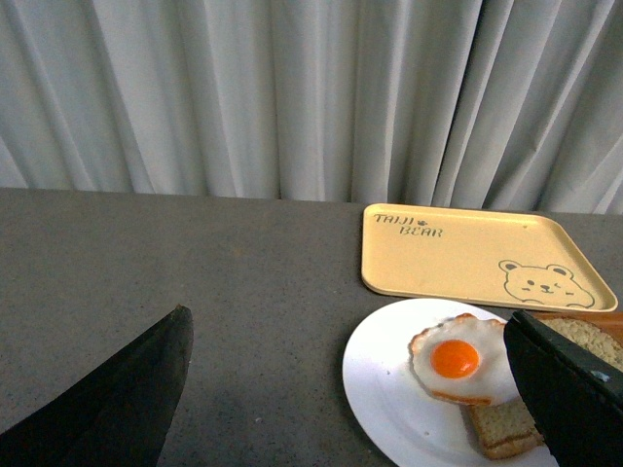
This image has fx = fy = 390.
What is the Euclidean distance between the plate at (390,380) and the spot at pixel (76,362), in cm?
31.9 cm
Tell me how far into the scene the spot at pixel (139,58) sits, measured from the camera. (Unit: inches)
23.3 in
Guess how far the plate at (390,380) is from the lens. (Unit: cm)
37.3 cm
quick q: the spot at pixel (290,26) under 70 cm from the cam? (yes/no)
Yes
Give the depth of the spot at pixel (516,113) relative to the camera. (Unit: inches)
22.9 in
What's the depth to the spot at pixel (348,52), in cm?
58.3 cm
